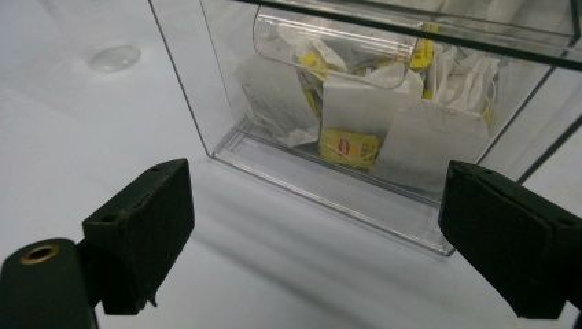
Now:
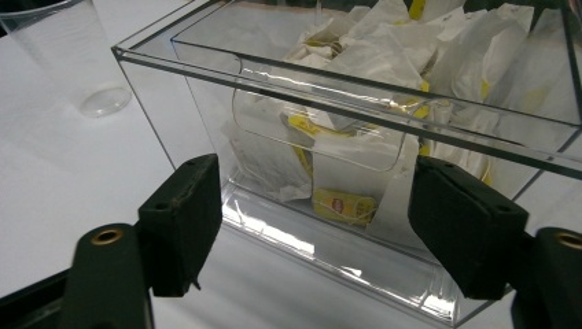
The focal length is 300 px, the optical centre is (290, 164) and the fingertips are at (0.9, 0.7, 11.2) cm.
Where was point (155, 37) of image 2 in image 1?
out of view
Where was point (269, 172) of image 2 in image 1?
[279, 115]
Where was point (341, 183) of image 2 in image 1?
[348, 121]
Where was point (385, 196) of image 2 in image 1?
[389, 134]
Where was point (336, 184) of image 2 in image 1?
[344, 123]
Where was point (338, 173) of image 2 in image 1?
[346, 111]
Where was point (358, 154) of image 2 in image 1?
[366, 91]
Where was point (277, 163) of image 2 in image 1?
[288, 106]
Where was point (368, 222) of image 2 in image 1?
[372, 164]
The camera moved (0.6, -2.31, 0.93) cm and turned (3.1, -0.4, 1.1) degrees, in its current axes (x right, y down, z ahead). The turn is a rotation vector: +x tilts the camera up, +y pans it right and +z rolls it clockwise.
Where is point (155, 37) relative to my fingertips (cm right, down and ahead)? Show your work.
Same point in image 1: out of view, so can't triangulate
Depth ≈ 12.0 cm
Right of the camera = (x - centre x) × depth / focal length = (155 - 290) × 12.0 / 300 = -5.4 cm
Down from the camera = (y - centre y) × depth / focal length = (37 - 164) × 12.0 / 300 = -5.1 cm
Offset = (right, down, depth) - fingertips = (-5.4, -5.1, 12.0) - (0.9, 0.7, 11.2) = (-6.3, -5.8, 0.8) cm
Would closing now pinch that exact spot? no
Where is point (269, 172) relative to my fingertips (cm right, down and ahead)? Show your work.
Same point in image 1: (279, 115)
Lens distortion: small
Without the rotation = (279, 115) rotated by (-3.1, 0.4, -1.1) degrees = (280, 132)
Shift in y = 132 - 172 = -40 px
Pixels from centre = 132 - 164 = -32 px
Depth = (focal length × move down - pixels from centre × move ahead) / shift = (300 × (-2.31) - (-32) × 0.93) / (-40) = (-693 - (-29.76)) / (-40) = -663.24 / (-40) = 16.6 cm
Right of the camera = (x - centre x) × depth / focal length = (269 - 290) × 16.6 / 300 = -1.2 cm
Down from the camera = (y - centre y) × depth / focal length = (172 - 164) × 16.6 / 300 = 0.4 cm
Offset = (right, down, depth) - fingertips = (-1.2, 0.4, 16.6) - (0.9, 0.7, 11.2) = (-2.1, -0.3, 5.4) cm
Would closing now pinch that exact spot? no
